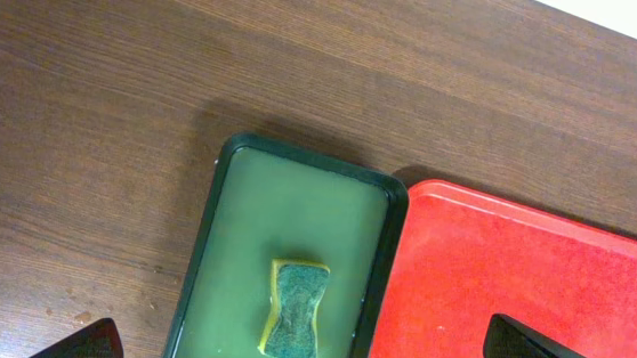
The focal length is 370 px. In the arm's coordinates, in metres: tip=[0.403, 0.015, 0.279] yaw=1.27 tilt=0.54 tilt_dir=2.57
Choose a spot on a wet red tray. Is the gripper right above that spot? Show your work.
Wet red tray: at (493, 257)
Going straight down, the gripper lands at: (260, 255)
Error right in the picture: about 0.265 m
Error up in the picture: about -0.005 m
Picture right, in the arm's axes = (cos(yaw), sin(yaw)) = (cos(1.27), sin(1.27)) = (0.296, 0.955)
Picture up, in the arm's axes = (-sin(yaw), cos(yaw)) = (-0.955, 0.296)
Move = error right * picture right + error up * picture up = 0.265 * (0.296, 0.955) + (-0.005) * (-0.955, 0.296) = (0.083, 0.252) m
New position = tip + move = (0.403, 0.015) + (0.083, 0.252) = (0.486, 0.267) m
Length of the move = sqrt(0.083^2 + 0.252^2) = 0.265 m
Lined up (within 0.02 m)? 0.265 >= 0.02, so no
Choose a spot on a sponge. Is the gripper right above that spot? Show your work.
Sponge: at (288, 342)
Going straight down, the gripper lands at: (260, 255)
Error right in the picture: about 0.026 m
Error up in the picture: about -0.082 m
Picture right, in the arm's axes = (cos(yaw), sin(yaw)) = (cos(1.27), sin(1.27)) = (0.296, 0.955)
Picture up, in the arm's axes = (-sin(yaw), cos(yaw)) = (-0.955, 0.296)
Move = error right * picture right + error up * picture up = 0.026 * (0.296, 0.955) + (-0.082) * (-0.955, 0.296) = (0.086, 0.001) m
New position = tip + move = (0.403, 0.015) + (0.086, 0.001) = (0.489, 0.016) m
Length of the move = sqrt(0.086^2 + 0.001^2) = 0.086 m
Lined up (within 0.02 m)? 0.086 >= 0.02, so no
